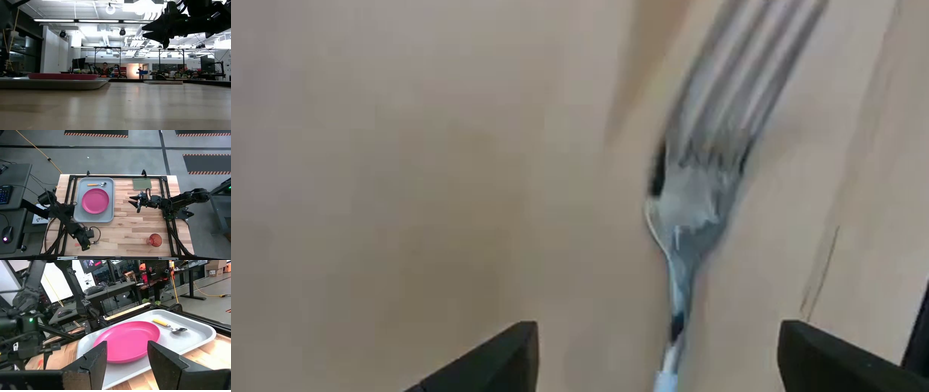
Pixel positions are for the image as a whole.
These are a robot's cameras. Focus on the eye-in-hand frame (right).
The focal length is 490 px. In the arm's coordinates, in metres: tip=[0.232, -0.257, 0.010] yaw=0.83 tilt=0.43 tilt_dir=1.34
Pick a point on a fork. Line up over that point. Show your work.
Fork: pixel (685, 224)
Spot straight below the gripper: (634, 324)
Error right in the picture ≈ 0.014 m
Error up in the picture ≈ 0.025 m
Picture right, in the arm's axes = (cos(yaw), sin(yaw)) = (cos(0.83), sin(0.83)) = (0.675, 0.738)
Picture up, in the arm's axes = (-sin(yaw), cos(yaw)) = (-0.738, 0.675)
Move = error right × picture right + error up × picture up = 0.014 × (0.675, 0.738) + 0.025 × (-0.738, 0.675) = (-0.009, 0.027) m
Goal = tip + move = (0.232, -0.257) + (-0.009, 0.027) = (0.223, -0.230) m
Length of the move = √((-0.009)² + 0.027²) = 0.028 m
Lined up before moving (within 0.02 m)? 0.028 ≥ 0.02, so no
